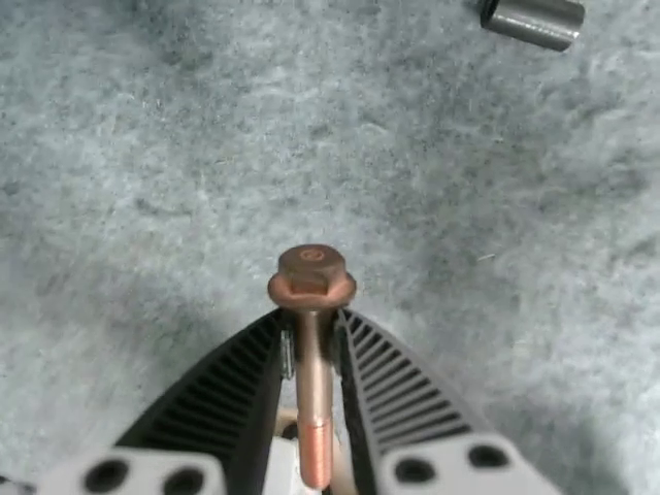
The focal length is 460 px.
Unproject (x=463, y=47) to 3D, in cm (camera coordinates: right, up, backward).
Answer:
(5.5, 8.1, -19.0)

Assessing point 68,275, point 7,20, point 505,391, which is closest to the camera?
point 7,20

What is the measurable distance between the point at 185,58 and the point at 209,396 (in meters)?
0.149

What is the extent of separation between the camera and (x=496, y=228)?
21.6 centimetres

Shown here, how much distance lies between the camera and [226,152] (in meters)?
0.203

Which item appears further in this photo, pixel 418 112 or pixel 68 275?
pixel 68 275

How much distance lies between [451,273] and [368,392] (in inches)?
5.58

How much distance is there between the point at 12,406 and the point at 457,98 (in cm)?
27.3

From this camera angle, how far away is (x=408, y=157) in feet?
0.673

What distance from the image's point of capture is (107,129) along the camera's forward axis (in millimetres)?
200

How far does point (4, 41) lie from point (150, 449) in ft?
0.626

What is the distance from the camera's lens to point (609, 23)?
18.7 centimetres

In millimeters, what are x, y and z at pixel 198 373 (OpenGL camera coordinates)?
(-27, -27, -98)

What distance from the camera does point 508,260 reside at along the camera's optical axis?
0.727 feet

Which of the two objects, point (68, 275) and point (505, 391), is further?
point (505, 391)

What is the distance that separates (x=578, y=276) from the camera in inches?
8.83

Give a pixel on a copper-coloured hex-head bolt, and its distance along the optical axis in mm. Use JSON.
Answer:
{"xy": [314, 284], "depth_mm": 115}

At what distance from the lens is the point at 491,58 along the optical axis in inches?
7.54
